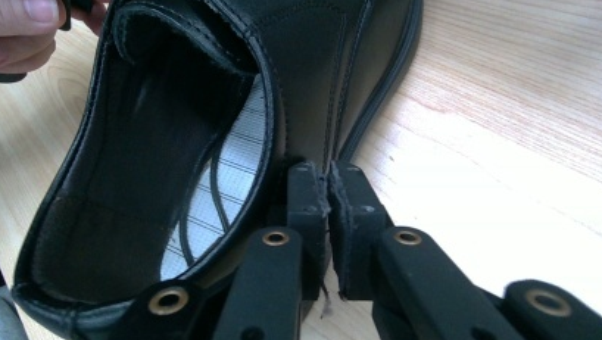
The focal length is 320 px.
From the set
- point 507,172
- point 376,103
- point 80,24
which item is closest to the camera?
point 507,172

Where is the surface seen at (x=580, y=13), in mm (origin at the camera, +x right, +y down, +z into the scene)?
(131, -73, 151)

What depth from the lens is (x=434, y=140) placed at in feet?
0.507

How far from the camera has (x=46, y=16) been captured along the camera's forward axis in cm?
14.3

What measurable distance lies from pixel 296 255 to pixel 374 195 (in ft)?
0.094

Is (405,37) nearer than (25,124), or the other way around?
(405,37)

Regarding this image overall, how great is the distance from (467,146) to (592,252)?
6.0cm

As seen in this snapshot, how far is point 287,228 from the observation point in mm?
74

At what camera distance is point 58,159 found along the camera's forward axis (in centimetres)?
25.0

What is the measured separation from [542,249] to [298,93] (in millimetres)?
115

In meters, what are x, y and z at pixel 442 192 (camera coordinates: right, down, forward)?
(0.064, 0.010, 0.146)

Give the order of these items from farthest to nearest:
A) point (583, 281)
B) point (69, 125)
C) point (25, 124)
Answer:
1. point (25, 124)
2. point (69, 125)
3. point (583, 281)

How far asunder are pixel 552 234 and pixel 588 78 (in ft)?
0.236

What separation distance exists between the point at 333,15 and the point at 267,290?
8.3cm

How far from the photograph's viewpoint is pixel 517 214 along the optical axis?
0.437 ft

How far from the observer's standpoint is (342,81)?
0.378ft

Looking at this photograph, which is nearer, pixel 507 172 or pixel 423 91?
pixel 507 172

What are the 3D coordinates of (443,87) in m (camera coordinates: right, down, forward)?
(0.072, -0.042, 0.162)

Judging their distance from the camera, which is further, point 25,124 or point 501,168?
point 25,124

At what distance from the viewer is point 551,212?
0.425 feet

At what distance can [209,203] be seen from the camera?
6.94 inches

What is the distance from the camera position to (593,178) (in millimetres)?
128

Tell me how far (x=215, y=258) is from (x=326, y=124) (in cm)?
5.8
